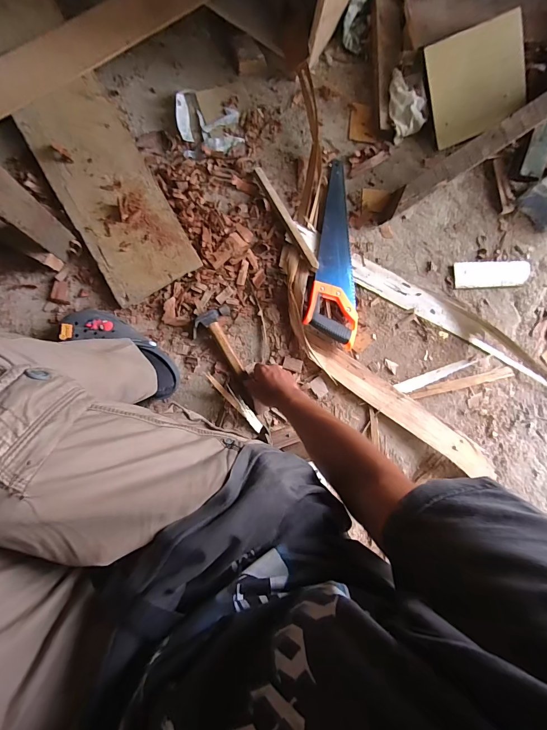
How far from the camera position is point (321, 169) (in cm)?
77.0

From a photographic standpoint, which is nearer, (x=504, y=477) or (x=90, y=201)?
(x=90, y=201)

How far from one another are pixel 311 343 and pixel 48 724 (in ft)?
2.112

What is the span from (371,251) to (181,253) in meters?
0.432

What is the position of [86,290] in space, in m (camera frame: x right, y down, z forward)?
(-0.388, -0.155, 0.697)

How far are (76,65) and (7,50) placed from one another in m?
0.148

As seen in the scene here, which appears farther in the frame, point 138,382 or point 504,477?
point 504,477

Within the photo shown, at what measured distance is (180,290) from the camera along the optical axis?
71.1cm

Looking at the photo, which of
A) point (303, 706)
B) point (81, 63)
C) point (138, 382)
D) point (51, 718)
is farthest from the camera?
point (81, 63)

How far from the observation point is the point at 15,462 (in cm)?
25.7

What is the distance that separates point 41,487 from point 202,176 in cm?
69.7

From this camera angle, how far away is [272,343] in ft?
2.437

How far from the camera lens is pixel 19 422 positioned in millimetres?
267

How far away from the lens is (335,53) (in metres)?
0.793

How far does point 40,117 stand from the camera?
2.188ft

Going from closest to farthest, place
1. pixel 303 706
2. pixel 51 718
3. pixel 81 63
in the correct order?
pixel 303 706 < pixel 51 718 < pixel 81 63

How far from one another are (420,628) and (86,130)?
90.8 centimetres

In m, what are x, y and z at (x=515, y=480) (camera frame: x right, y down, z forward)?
(0.610, 0.289, 0.845)

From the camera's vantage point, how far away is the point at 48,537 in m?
0.280

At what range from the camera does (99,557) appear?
289mm

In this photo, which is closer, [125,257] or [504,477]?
[125,257]

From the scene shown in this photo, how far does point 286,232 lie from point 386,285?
26.2cm

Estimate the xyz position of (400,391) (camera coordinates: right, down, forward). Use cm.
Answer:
(29.0, 6.1, 76.9)
